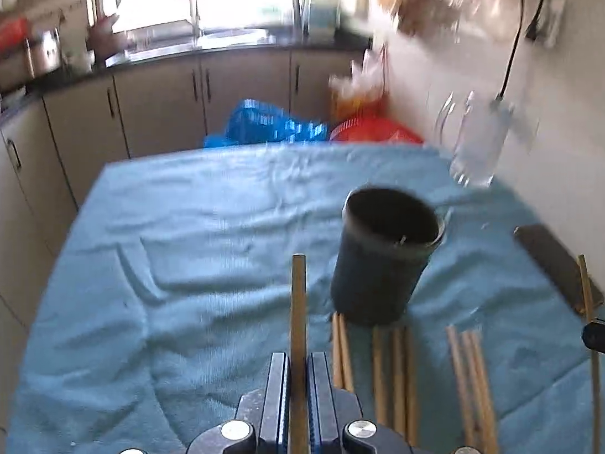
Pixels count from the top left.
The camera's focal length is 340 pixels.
Q: checking depth order, the wooden chopstick at pixel 300,453 or the dark round utensil holder nearer the camera?
A: the wooden chopstick
Q: How far does the camera sit from the wrinkled blue-green cloth at pixel 164,314, in metres?
A: 0.303 m
Q: In the real world, how wide is the dark round utensil holder, in metres?
A: 0.071 m
Q: How long do you think the dark round utensil holder is, in metres?
A: 0.122 m
Q: Distance of the dark round utensil holder at pixel 373,266 relative to the wooden chopstick at pixel 300,453, in metres?
A: 0.166 m
